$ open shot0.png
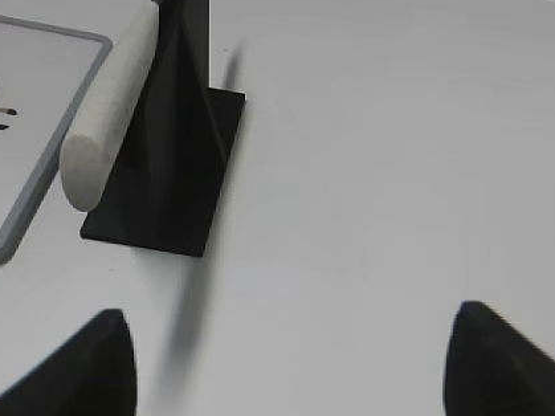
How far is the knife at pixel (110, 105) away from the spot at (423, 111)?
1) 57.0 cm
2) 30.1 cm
2)

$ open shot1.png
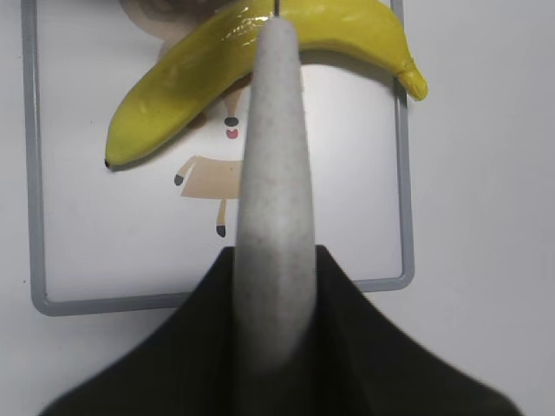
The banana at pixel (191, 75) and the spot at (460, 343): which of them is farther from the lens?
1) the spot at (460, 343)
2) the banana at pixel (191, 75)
1)

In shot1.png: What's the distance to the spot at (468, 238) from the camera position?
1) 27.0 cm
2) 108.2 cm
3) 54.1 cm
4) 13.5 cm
1)

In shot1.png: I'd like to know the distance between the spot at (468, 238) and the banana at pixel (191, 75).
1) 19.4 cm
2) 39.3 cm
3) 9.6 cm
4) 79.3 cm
1)

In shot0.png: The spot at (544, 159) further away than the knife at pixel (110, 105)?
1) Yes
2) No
1)

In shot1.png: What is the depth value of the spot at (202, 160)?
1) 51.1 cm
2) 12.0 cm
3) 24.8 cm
3)

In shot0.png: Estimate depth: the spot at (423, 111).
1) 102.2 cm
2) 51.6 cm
2)

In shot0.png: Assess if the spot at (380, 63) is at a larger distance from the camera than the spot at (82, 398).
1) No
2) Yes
2)

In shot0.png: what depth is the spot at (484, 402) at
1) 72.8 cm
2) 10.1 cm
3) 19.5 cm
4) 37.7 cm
2)

